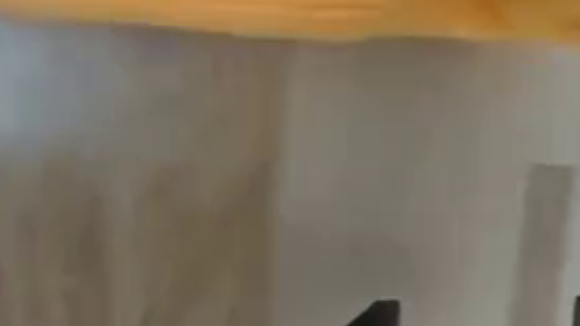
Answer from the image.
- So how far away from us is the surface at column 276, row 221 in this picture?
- Approximately 11.1 cm.
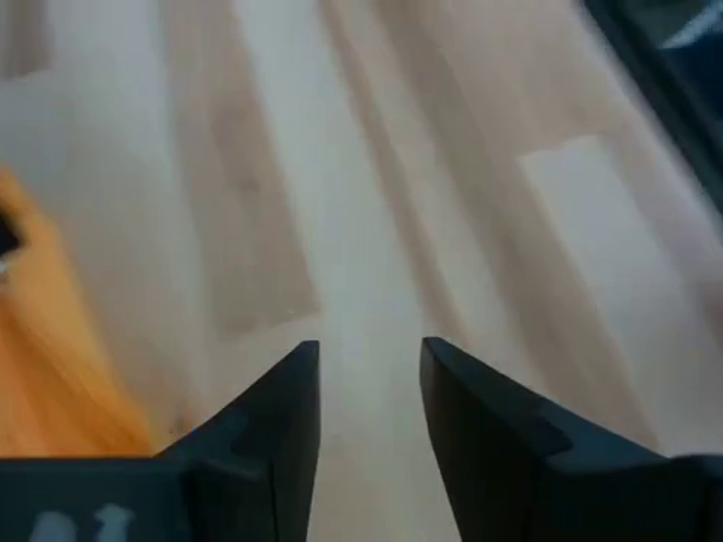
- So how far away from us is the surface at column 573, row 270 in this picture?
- Approximately 16.3 cm.
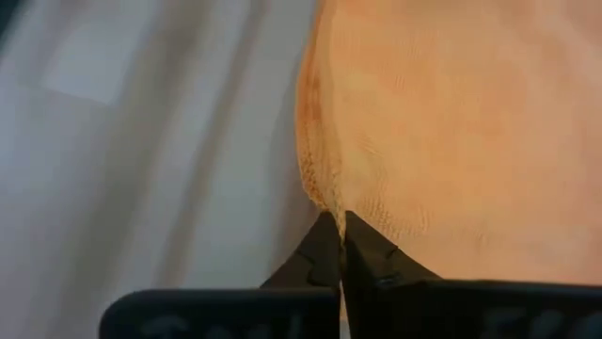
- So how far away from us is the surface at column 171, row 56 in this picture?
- Approximately 14.5 cm.
